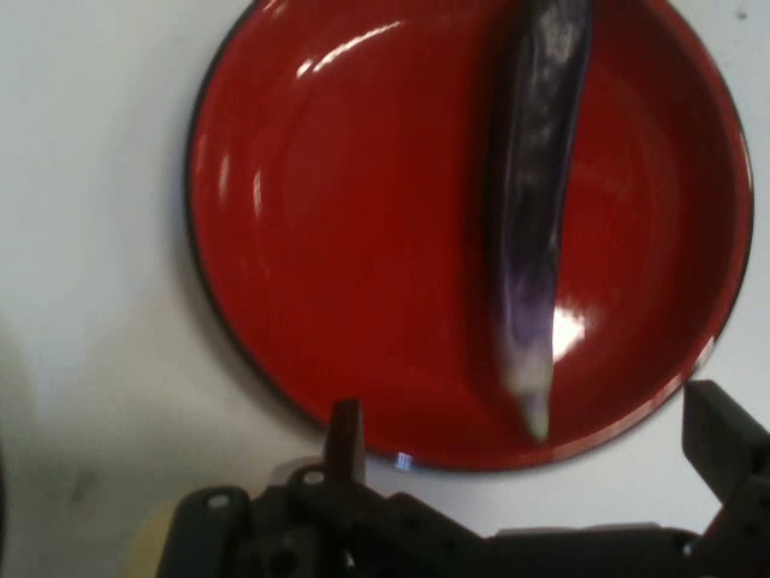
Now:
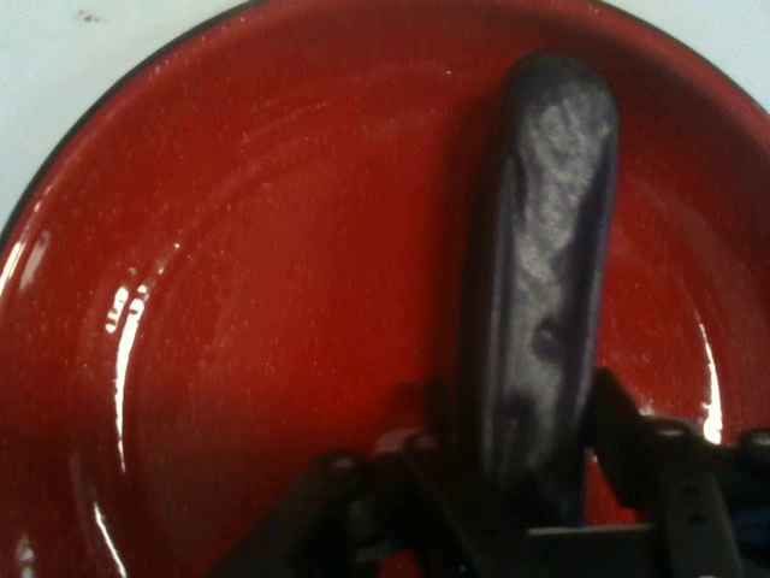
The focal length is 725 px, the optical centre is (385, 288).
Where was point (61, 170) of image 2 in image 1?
[247, 21]
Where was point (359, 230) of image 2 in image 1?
[420, 84]
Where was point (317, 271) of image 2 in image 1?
[391, 108]
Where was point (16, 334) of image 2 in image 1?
[215, 120]
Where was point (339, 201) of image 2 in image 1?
[408, 64]
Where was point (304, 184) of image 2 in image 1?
[386, 52]
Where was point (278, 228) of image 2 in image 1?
[368, 79]
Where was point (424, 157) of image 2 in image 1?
[465, 39]
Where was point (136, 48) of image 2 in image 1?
out of view
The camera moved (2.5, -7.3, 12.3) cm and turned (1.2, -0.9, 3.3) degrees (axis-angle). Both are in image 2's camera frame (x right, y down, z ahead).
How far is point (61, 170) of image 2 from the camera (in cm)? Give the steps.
Match in image 1: (247, 21)
Lens distortion: small
Corrected for the turn = (247, 21) rotated by (-1.2, 0.9, -3.3) degrees = (245, 47)
Parallax in x = 245 - 61 = 184 px
Pixels from centre = 245 - 385 = -140 px
Depth = (focal length * move right - pixels from centre * move ahead) / parallax = (725 * 2.5 - (-140) * 12.3) / 184 = (1812.5 - (-1722)) / 184 = 3534.5 / 184 = 19.2 cm
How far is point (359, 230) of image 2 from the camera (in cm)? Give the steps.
Match in image 1: (420, 84)
Lens distortion: small
Corrected for the turn = (420, 84) rotated by (-1.2, 0.9, -3.3) degrees = (420, 98)
Parallax in y = 98 - 230 = -132 px
Pixels from centre = 98 - 288 = -190 px
Depth = (focal length * move down - pixels from centre * move ahead) / parallax = (725 * (-7.3) - (-190) * 12.3) / (-132) = (-5292.5 - (-2337)) / (-132) = -2955.5 / (-132) = 22.4 cm
